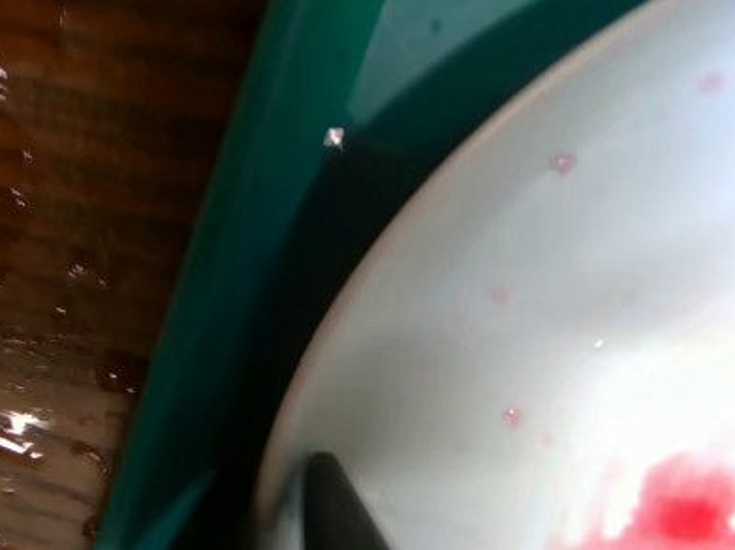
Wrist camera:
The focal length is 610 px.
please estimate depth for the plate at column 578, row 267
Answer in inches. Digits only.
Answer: 3.9
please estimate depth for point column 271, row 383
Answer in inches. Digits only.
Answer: 3.9
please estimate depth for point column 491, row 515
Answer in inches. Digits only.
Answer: 4.5
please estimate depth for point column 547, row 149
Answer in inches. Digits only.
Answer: 3.5
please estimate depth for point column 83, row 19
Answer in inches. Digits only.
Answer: 3.1
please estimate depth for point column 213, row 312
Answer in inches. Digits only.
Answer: 3.7
